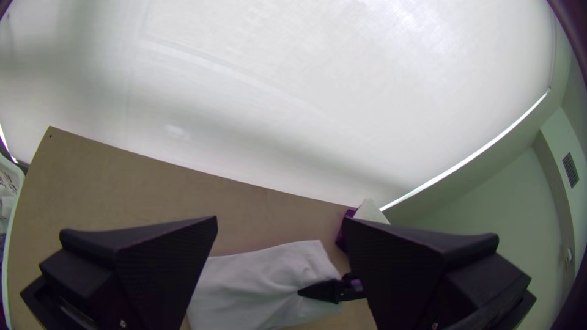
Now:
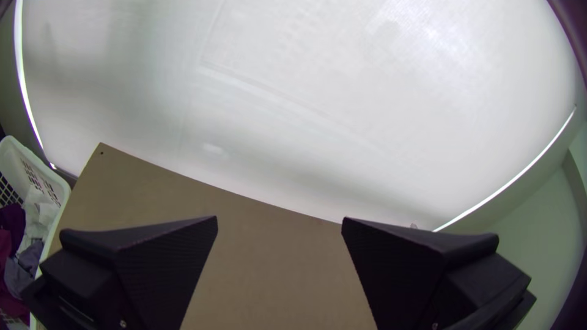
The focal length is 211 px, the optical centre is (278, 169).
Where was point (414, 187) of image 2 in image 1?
[367, 154]
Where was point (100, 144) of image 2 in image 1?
[49, 127]
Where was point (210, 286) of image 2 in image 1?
hidden
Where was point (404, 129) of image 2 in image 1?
[348, 90]
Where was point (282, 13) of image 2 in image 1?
out of view
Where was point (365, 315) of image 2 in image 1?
hidden
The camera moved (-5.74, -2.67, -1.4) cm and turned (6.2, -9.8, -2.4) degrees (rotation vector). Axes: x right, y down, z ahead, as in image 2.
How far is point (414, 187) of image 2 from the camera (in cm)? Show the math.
In image 1: (367, 154)
Lens distortion: too large to triangulate
Estimated depth ≈ 56.4 cm
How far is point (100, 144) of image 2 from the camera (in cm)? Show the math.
In image 1: (49, 127)
Lens distortion: too large to triangulate
Estimated depth ≈ 36.7 cm
